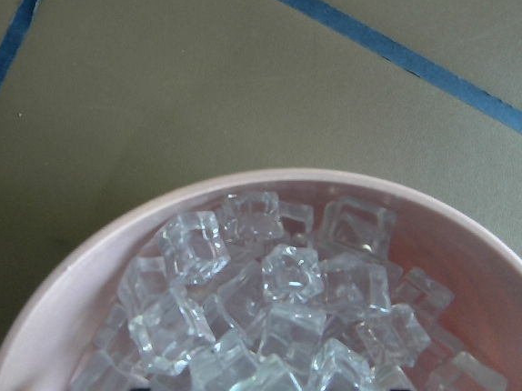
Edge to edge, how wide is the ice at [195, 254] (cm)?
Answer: 2.4
